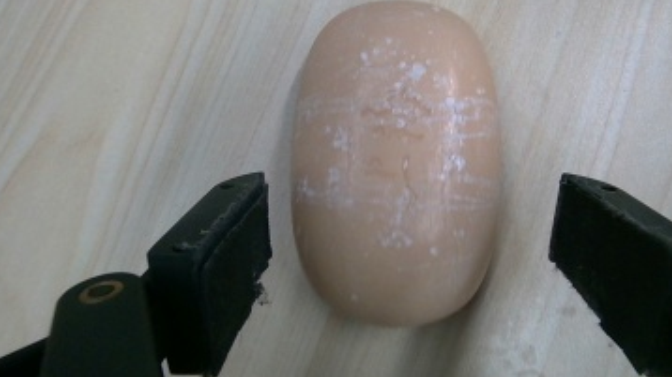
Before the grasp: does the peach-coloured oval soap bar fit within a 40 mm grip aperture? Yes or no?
No
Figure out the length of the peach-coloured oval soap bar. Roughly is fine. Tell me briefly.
Taking its longest dimension, the peach-coloured oval soap bar measures about 89 mm.
